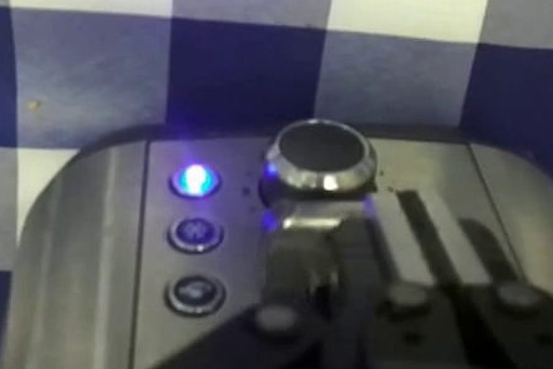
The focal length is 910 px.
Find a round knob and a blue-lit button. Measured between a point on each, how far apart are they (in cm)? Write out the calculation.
Round knob: pixel (321, 155), depth ~ 20.3 cm
Blue-lit button: pixel (196, 180), depth ~ 21.5 cm
Offset across the image ~ 2.9 cm
Depth offset = 21.5 - 20.3 = 1.2 cm
Total distance = sqrt(offset across the image**2 + depth offset**2) = sqrt(2.9**2 + 1.2**2) = 3.1 cm
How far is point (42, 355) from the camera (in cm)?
18.4
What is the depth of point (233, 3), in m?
0.235
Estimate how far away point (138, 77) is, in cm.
24.5
